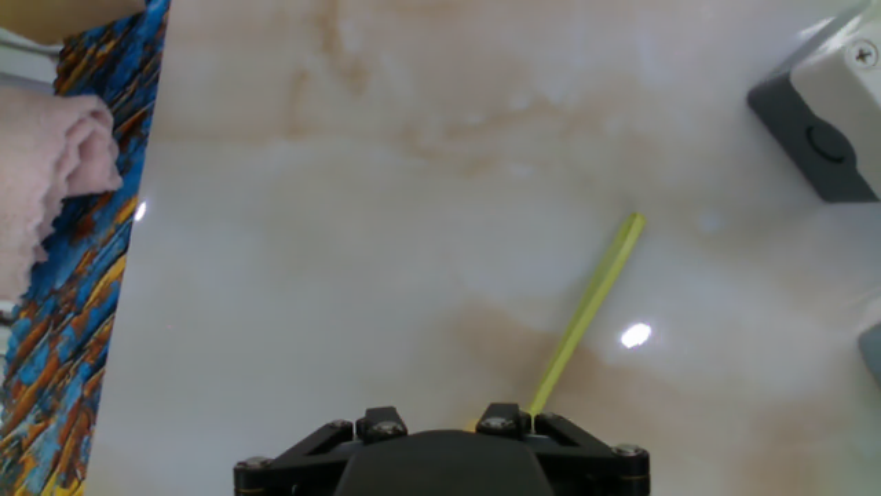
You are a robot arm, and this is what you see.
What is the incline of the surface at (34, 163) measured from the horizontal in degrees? About 9 degrees.
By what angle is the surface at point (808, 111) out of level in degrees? About 89 degrees.
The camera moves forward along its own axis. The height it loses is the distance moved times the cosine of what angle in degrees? About 1 degree.
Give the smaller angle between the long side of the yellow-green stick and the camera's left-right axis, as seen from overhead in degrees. About 61 degrees.
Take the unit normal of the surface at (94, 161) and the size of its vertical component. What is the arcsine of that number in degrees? About 45 degrees.
